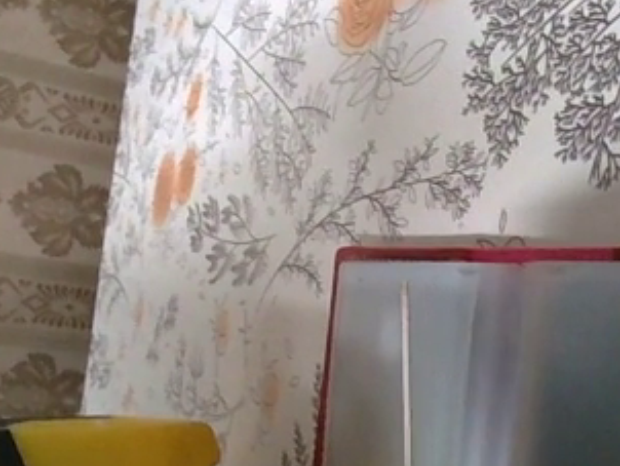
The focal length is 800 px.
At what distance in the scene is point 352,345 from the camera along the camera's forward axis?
175 mm

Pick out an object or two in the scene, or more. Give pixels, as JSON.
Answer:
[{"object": "thin leaf", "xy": [407, 454]}]

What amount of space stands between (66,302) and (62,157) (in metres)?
0.11

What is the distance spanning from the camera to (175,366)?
366 mm

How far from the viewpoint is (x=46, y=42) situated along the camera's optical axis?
0.62 metres

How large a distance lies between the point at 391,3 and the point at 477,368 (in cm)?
12.8

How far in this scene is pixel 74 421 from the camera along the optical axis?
0.827ft

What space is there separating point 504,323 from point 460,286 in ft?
0.05

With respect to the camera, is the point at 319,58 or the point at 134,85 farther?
the point at 134,85

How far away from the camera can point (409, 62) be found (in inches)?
8.39

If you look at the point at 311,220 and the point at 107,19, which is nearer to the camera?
the point at 311,220

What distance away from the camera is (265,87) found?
314mm

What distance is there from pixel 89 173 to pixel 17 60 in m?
0.09

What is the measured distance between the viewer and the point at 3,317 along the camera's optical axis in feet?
1.99

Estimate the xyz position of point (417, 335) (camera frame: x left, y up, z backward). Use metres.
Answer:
(-0.021, -0.019, -0.150)

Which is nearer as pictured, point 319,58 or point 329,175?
point 329,175

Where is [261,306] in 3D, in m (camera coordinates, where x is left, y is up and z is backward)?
(0.016, -0.026, -0.281)

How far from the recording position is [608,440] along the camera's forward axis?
105 mm
